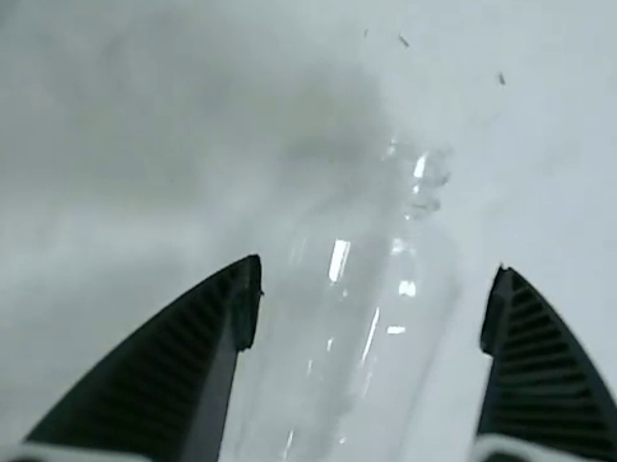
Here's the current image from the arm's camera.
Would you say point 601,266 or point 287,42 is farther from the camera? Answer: point 601,266
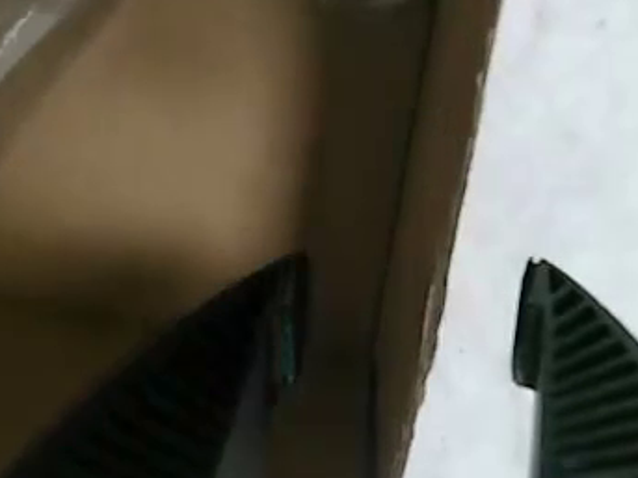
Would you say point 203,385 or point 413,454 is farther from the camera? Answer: point 413,454
